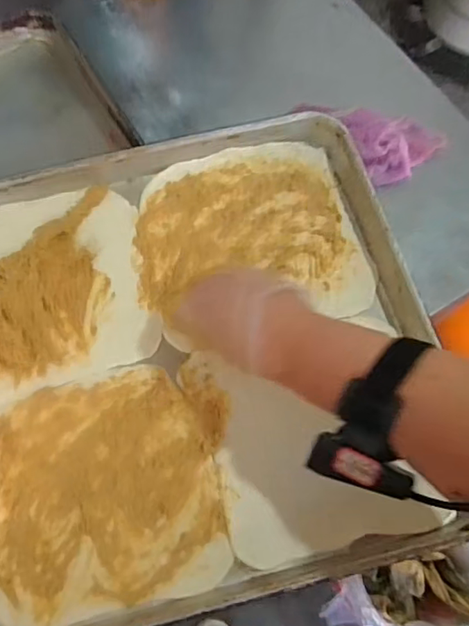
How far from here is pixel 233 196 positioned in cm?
55.3

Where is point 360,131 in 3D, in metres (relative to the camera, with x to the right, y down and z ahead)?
(0.133, -0.197, 0.703)

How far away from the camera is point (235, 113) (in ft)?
2.399

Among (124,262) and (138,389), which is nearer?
(138,389)

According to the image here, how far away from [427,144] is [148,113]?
33.8 centimetres

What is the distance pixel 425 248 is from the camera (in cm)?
70.3

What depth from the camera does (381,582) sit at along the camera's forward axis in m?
1.120

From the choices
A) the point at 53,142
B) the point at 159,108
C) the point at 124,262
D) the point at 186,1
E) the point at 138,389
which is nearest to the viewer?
the point at 138,389

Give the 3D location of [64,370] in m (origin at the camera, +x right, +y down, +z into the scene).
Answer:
(-0.148, 0.050, 0.457)

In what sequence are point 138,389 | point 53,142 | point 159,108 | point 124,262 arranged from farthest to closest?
point 159,108 → point 53,142 → point 124,262 → point 138,389

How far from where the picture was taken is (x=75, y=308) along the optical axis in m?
0.480

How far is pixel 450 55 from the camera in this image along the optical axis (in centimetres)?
139.9

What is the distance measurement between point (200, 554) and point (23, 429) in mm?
179

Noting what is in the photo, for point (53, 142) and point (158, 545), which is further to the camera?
point (53, 142)

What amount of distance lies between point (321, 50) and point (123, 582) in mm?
707

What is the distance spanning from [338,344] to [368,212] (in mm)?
205

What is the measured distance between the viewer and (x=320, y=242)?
54.4cm

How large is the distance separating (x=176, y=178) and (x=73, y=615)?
402 mm

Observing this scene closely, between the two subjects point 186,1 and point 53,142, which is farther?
point 186,1

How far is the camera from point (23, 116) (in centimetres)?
60.6

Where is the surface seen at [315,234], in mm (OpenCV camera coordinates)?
(69, -67, 546)

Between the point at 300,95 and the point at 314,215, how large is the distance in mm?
285

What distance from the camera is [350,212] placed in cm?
56.5
